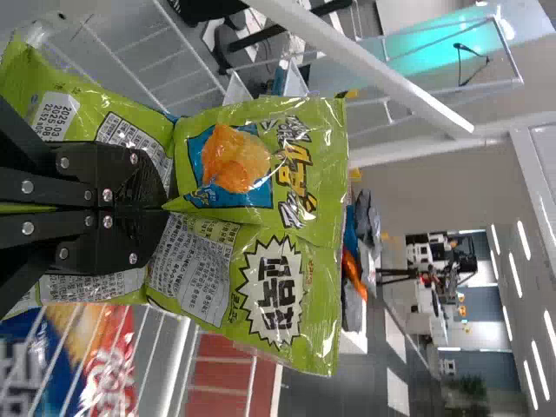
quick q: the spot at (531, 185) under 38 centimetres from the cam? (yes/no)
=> yes
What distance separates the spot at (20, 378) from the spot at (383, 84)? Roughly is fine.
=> The distance is about 0.38 metres.
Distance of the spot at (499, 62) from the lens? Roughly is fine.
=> 1.73 metres from the camera.
